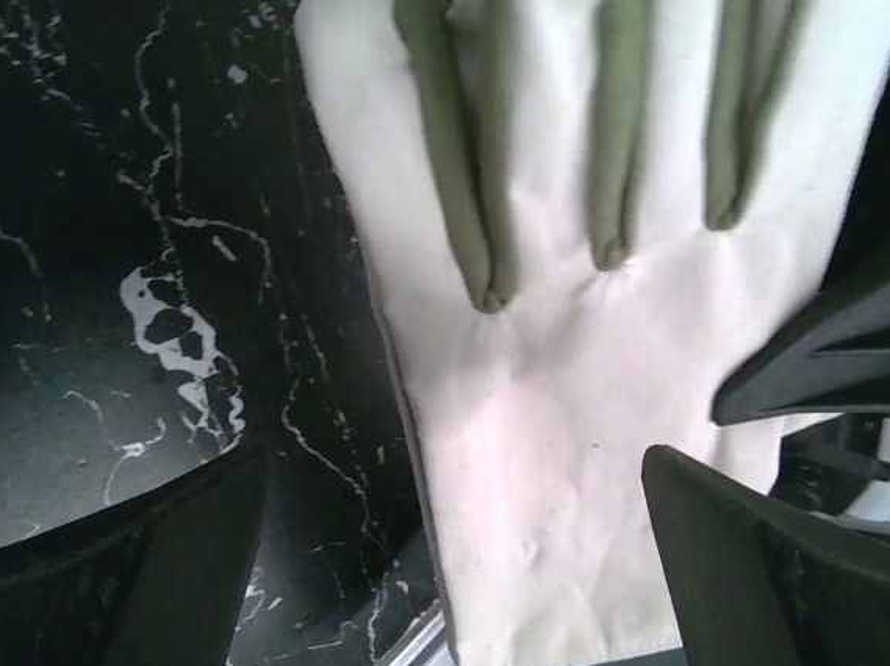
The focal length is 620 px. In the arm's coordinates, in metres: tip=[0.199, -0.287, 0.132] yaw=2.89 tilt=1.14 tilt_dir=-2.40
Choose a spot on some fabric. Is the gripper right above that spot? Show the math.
Fabric: pixel (541, 379)
Where the gripper would land: (214, 430)
Offset right in the picture ≈ 0.042 m
Offset up in the picture ≈ 0.019 m
Picture right, in the arm's axes = (cos(yaw), sin(yaw)) = (cos(2.89), sin(2.89)) = (-0.969, 0.249)
Picture up, in the arm's axes = (-sin(yaw), cos(yaw)) = (-0.249, -0.969)
Move = offset right × picture right + offset up × picture up = 0.042 × (-0.969, 0.249) + 0.019 × (-0.249, -0.969) = (-0.045, -0.008) m
New position = tip + move = (0.199, -0.287) + (-0.045, -0.008) = (0.154, -0.295) m
Length of the move = √((-0.045)² + (-0.008)²) = 0.046 m
Lined up (within 0.02 m)? 0.046 ≥ 0.02, so no
